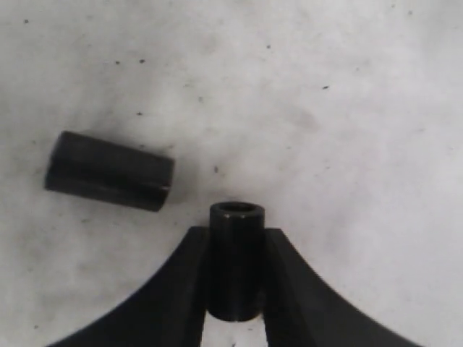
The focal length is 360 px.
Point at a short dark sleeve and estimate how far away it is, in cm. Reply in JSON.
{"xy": [236, 275], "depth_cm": 10.7}
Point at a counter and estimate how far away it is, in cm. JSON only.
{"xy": [347, 108], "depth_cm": 14.8}
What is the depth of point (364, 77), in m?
0.149
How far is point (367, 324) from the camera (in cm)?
6.6
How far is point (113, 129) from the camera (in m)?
0.119
